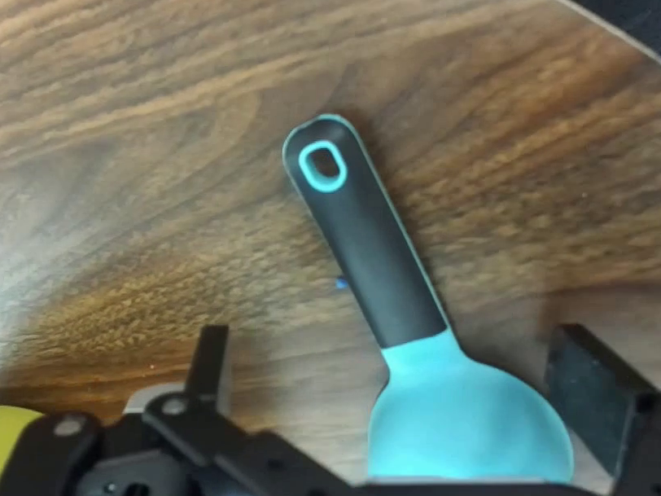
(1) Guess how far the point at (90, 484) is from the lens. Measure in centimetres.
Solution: around 10.0 centimetres
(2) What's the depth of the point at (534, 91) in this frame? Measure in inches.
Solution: around 6.2 inches
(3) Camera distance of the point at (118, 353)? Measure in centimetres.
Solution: around 21.7 centimetres
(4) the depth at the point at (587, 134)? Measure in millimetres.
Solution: around 157 millimetres
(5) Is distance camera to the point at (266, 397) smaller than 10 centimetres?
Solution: no
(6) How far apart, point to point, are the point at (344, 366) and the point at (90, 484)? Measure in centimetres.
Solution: around 10.7 centimetres
